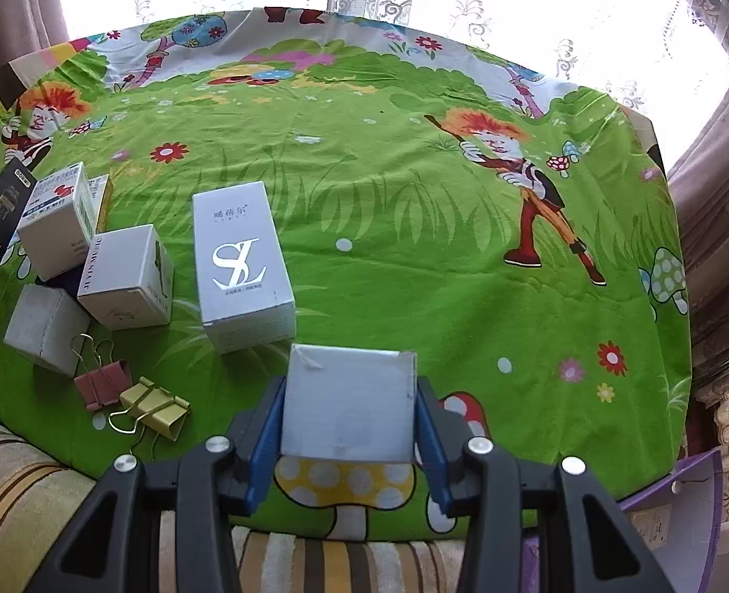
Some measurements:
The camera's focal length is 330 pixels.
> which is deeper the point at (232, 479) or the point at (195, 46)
point at (195, 46)
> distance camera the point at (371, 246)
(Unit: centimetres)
20.3
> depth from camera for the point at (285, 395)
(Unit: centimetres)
10.3
